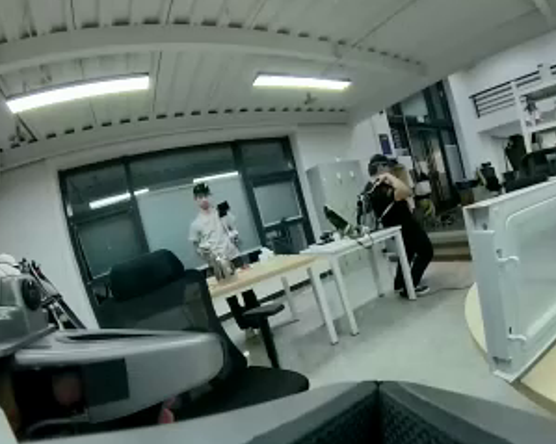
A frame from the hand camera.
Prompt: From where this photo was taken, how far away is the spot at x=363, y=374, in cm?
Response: Approximately 170.6 centimeters.

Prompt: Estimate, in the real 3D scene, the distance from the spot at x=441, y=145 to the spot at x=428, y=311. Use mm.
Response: Approximately 4233 millimeters.

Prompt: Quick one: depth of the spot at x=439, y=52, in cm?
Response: Approximately 312.6 centimeters.

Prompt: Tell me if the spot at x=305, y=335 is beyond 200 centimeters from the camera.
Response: Yep.

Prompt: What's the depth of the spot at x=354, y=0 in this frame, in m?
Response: Approximately 2.183 meters.

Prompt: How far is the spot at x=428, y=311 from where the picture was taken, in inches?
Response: Approximately 87.0 inches.

